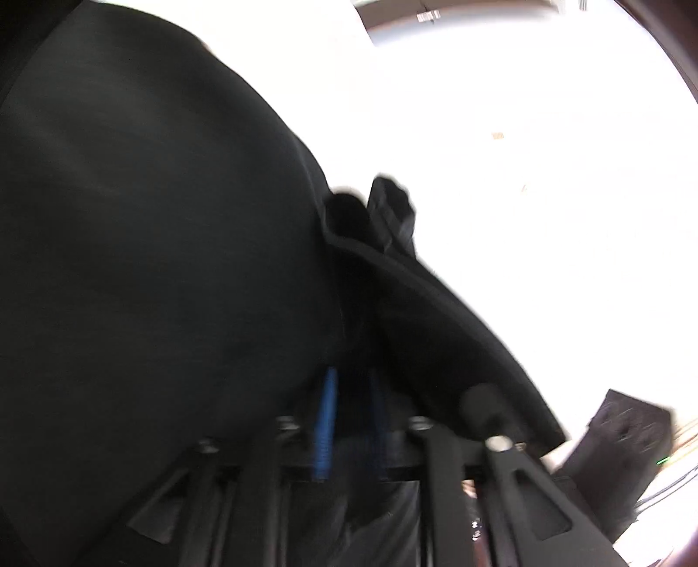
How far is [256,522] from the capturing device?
43 millimetres
